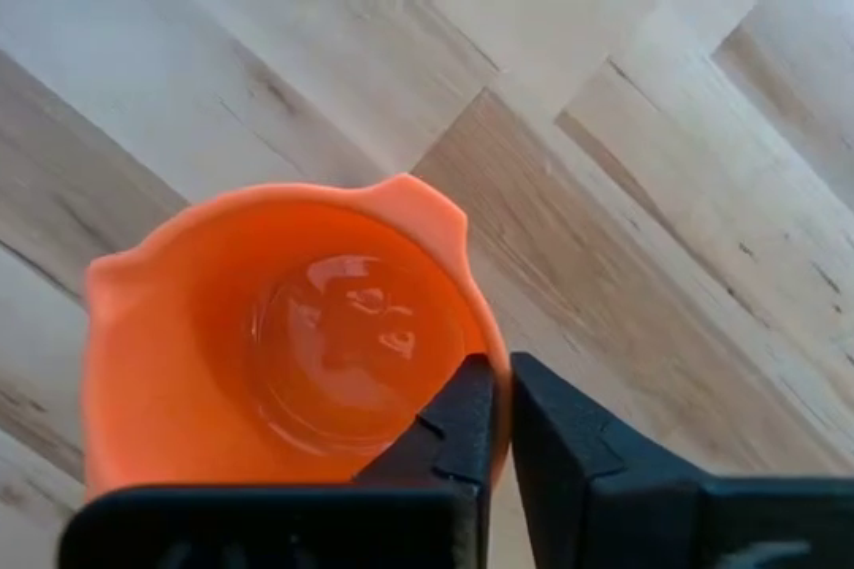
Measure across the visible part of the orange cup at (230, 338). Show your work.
Real span ≈ 8.0 cm
Edges: (88, 348), (493, 320)
Span in pixels = sqrt((493 - 88)^2 + (348 - 320)^2) = 406 px
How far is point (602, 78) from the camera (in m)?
0.15
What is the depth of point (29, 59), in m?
0.14
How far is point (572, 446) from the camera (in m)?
0.07
